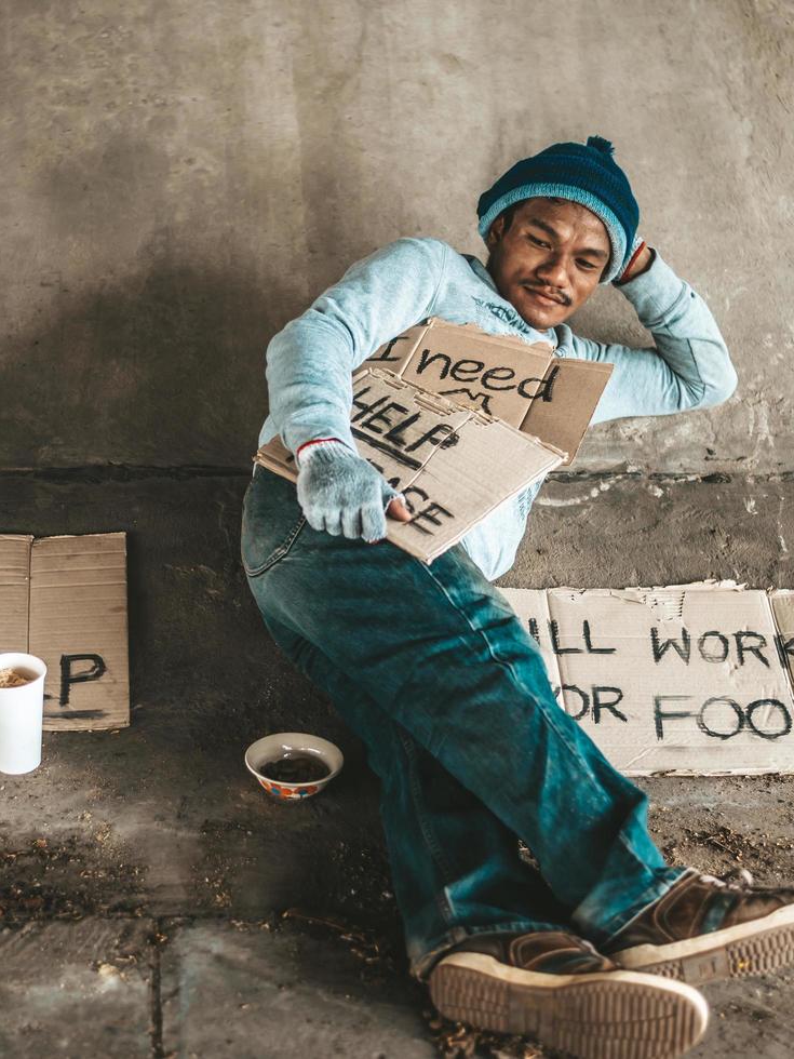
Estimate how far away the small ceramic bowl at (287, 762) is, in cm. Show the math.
Opposite edges: (244, 763), (344, 763)
Actual span ≈ 18.3 cm
Apparent span = 344 - 244 = 100 px
Focal length ≈ 1120 px
Depth = focal length * actual span / apparent span = 1120 * 18.3 / 100 = 205.0 cm
